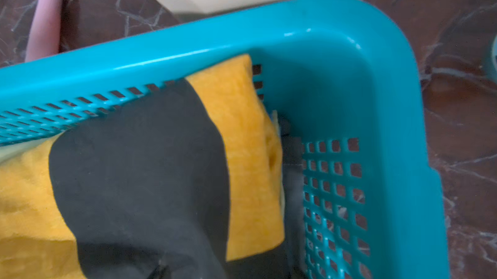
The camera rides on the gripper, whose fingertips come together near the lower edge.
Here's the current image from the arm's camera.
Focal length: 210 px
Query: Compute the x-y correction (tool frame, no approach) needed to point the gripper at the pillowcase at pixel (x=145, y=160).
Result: 4.7cm left; 3.3cm up
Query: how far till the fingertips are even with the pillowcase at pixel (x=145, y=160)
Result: roughly 4.0cm
